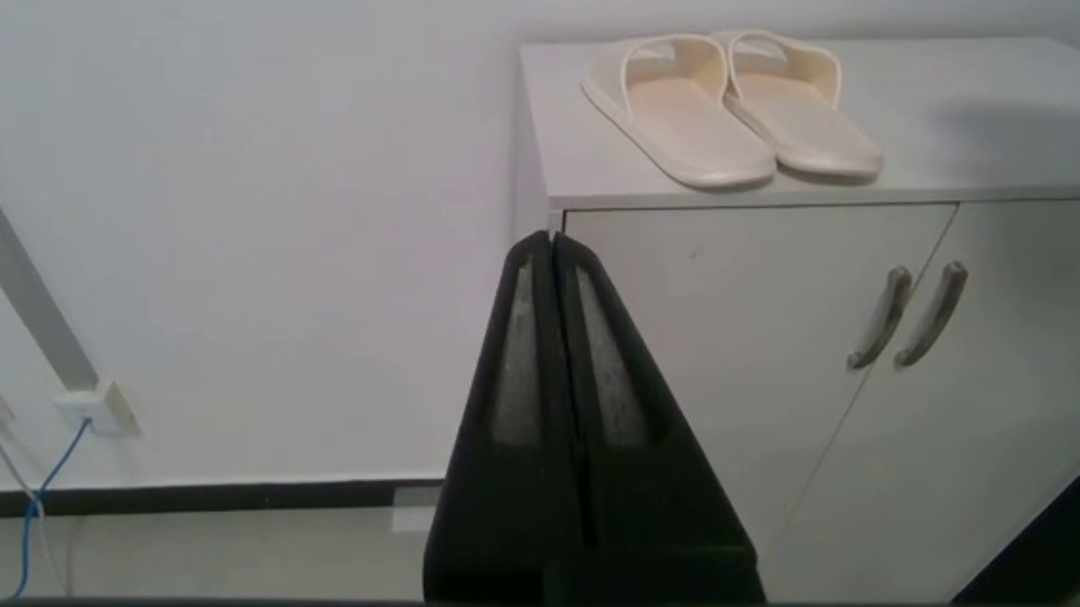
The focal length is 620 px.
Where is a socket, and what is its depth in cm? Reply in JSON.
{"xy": [96, 405], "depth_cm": 67.6}
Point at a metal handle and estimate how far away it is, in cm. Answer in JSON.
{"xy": [911, 355], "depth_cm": 38.5}
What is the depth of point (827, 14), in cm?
50.1
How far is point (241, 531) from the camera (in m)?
0.813
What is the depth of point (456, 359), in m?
0.691
